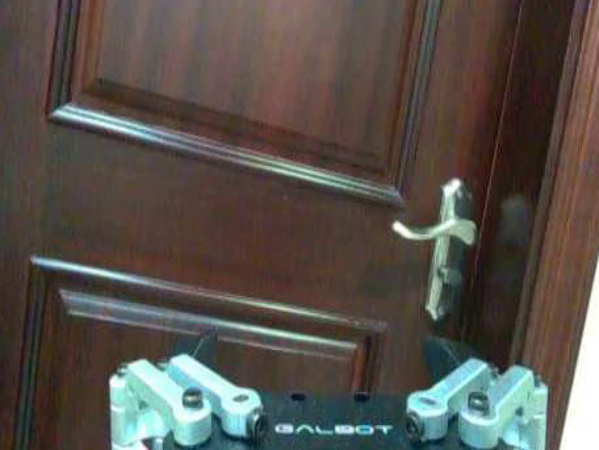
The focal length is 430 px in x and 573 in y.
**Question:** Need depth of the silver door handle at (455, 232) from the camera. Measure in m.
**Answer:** About 0.546 m.

